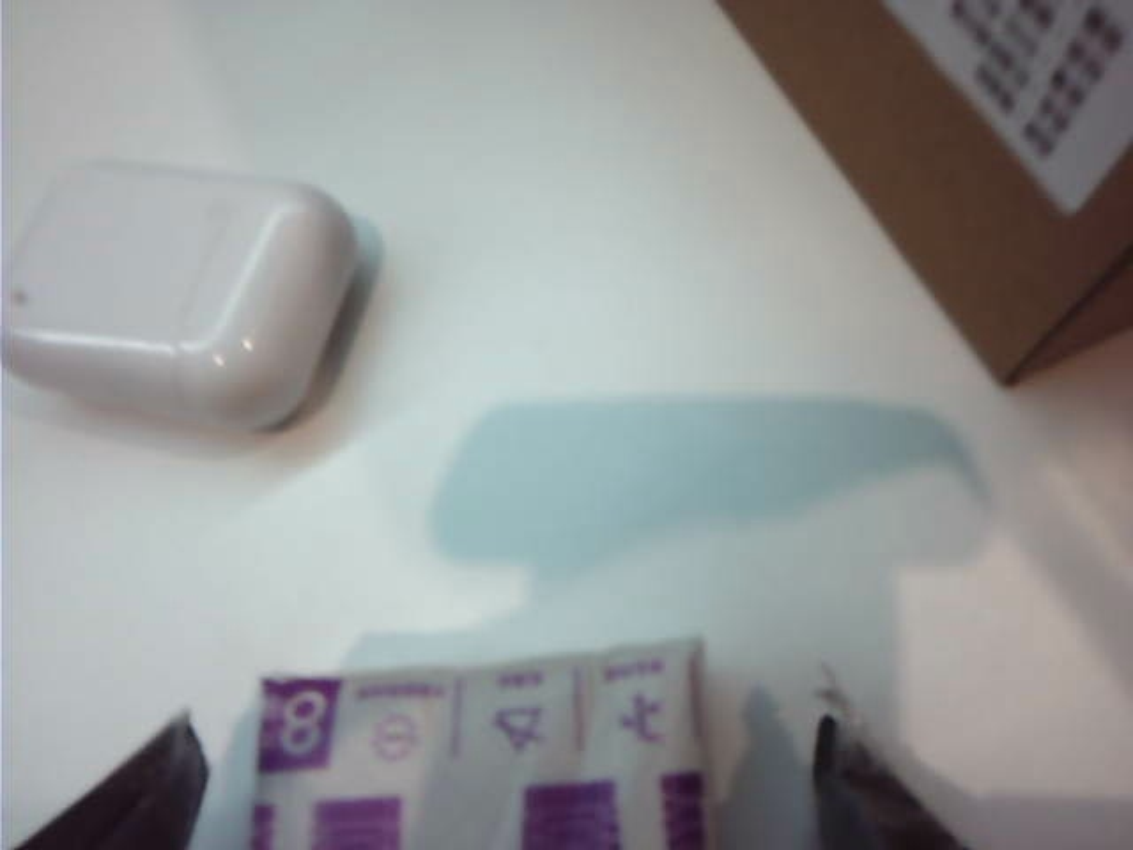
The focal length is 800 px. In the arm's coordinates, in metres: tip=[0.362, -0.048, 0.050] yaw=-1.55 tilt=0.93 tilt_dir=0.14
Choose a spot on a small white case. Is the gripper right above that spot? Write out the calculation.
Small white case: pixel (174, 294)
Where the gripper would land: (502, 749)
Error right in the image: about -0.052 m
Error up in the image: about 0.062 m
Image right, in the arm's axes = (cos(yaw), sin(yaw)) = (cos(-1.55), sin(-1.55)) = (0.021, -1.000)
Image up, in the arm's axes = (-sin(yaw), cos(yaw)) = (1.000, 0.021)
Move = error right * image right + error up * image up = -0.052 * (0.021, -1.000) + 0.062 * (1.000, 0.021) = (0.061, 0.053) m
New position = tip + move = (0.362, -0.048) + (0.061, 0.053) = (0.423, 0.005) m
Length of the move = sqrt(0.061^2 + 0.053^2) = 0.081 m
Lined up (within 0.02 m)? 0.081 >= 0.02, so no
